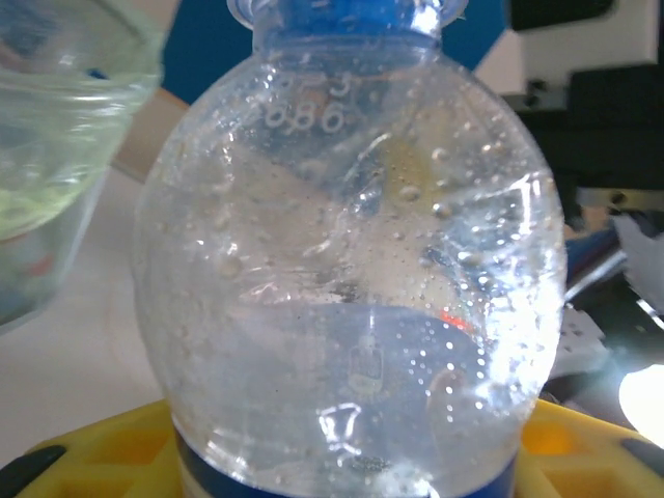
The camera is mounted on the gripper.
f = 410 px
* **viewer distance to the bin near (52, 125) (cm):** 25
* **camera-to-spot at (54, 376) distance (cm):** 39
* **further back: the spot at (180, 33) or the spot at (95, 159):** spot at (180, 33)
* **the spot at (42, 302) z distance from camera (cm):** 42
* **the spot at (136, 92) depth (cm):** 29
